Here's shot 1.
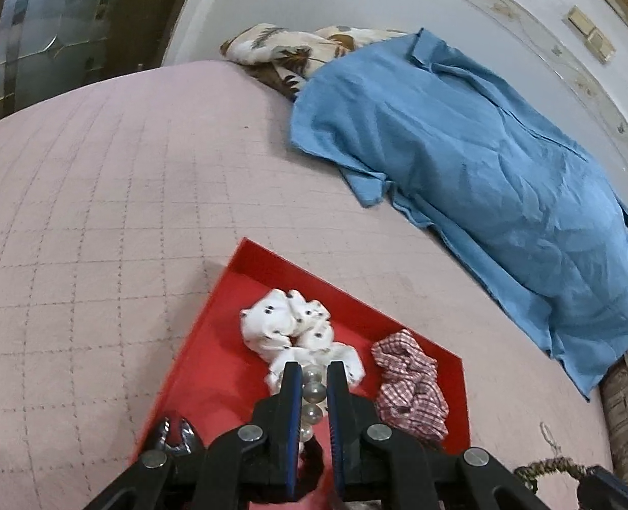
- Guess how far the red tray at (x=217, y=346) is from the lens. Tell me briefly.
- 19.4 cm or so.
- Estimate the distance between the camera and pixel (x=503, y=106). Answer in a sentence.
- I'd estimate 59.6 cm.
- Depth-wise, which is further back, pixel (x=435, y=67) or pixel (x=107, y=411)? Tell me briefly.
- Pixel (x=435, y=67), I'd say.
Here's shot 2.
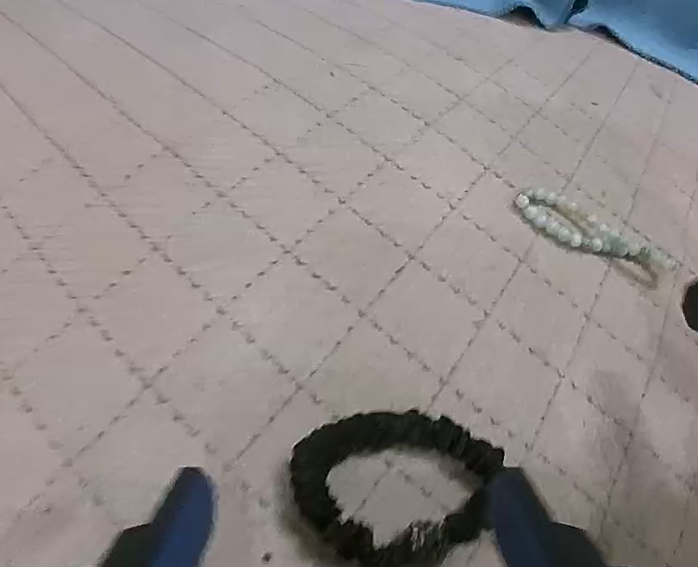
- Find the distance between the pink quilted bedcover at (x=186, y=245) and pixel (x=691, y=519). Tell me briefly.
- Estimated: 20.4 cm.
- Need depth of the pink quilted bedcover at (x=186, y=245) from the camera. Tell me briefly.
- Around 17.4 cm.
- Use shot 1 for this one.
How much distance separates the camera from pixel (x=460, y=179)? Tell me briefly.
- About 47.7 cm.
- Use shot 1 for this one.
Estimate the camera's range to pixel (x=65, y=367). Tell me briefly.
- Close to 13.1 cm.
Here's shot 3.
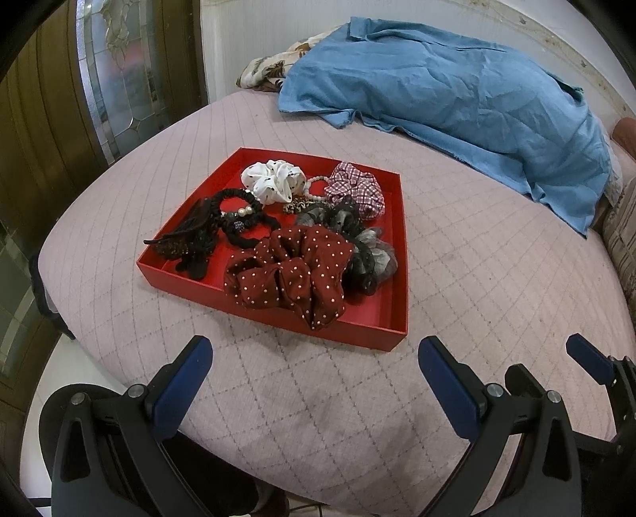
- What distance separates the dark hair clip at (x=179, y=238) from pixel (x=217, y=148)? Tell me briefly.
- About 29.4 cm apart.
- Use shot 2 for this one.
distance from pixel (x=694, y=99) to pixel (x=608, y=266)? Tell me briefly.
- Just about 25.7 cm.
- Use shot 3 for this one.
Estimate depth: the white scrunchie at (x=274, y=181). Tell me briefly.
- Looks like 26.1 cm.
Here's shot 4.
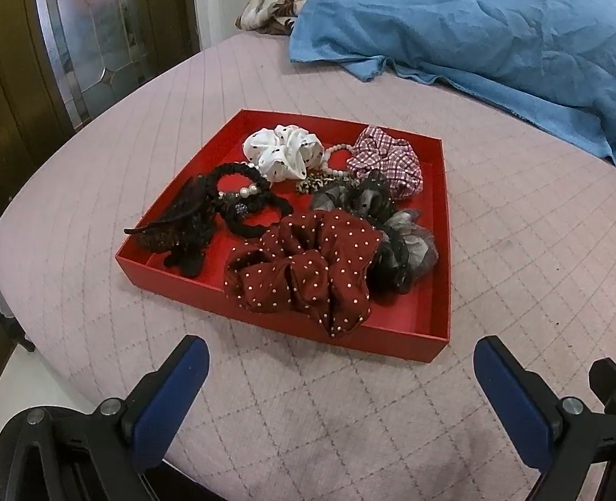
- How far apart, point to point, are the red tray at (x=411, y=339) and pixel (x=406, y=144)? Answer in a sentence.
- They're about 21.1 cm apart.
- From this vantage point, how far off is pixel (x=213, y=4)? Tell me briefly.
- Approximately 88.9 cm.
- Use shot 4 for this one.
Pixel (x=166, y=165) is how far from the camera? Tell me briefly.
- About 34.0 cm from the camera.
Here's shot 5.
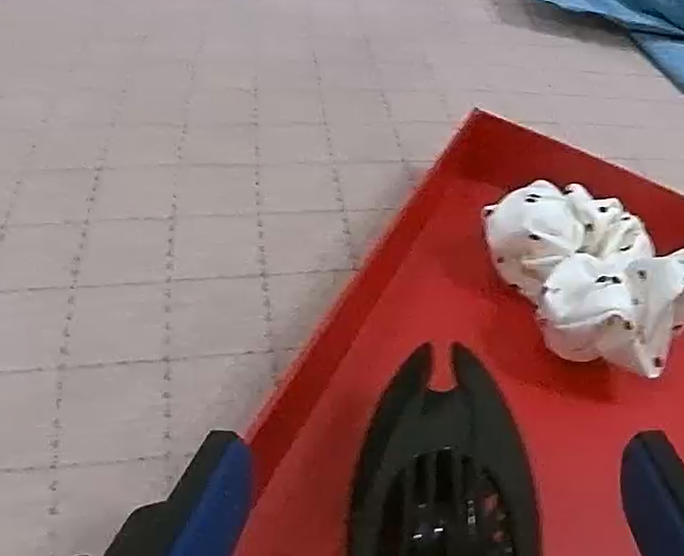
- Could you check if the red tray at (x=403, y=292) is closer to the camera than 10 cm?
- No
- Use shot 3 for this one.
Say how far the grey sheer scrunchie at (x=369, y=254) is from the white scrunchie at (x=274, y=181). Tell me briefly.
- Close to 13.8 cm.
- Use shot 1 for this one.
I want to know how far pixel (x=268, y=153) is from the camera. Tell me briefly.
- Depth: 41.3 cm.
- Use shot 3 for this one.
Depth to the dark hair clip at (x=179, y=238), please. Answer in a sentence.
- I'd estimate 19.3 cm.
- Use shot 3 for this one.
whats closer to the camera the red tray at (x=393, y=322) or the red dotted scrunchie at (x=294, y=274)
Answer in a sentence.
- The nearer one is the red dotted scrunchie.
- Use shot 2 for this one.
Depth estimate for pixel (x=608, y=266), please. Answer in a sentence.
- The depth is 21.0 cm.
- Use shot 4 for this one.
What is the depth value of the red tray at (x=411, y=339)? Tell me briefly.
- Approximately 16.8 cm.
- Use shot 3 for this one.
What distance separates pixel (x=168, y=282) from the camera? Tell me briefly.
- Roughly 18.6 cm.
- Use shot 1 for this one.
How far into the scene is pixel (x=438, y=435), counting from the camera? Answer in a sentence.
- I'd estimate 19.9 cm.
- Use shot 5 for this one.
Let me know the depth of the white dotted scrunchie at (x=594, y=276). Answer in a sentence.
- It's about 20.0 cm away.
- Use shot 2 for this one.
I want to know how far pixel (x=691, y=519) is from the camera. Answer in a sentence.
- It's 14.6 cm away.
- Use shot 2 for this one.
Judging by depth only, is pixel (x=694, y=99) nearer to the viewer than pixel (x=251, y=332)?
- No
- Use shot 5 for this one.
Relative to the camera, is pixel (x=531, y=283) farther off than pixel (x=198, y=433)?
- Yes
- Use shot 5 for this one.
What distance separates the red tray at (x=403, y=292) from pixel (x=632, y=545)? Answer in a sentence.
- My estimate is 11.5 cm.
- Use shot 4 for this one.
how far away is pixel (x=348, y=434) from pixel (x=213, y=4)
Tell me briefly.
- Straight line: 133.2 cm.
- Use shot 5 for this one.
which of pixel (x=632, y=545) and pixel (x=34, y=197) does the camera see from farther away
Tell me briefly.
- Pixel (x=34, y=197), I'd say.
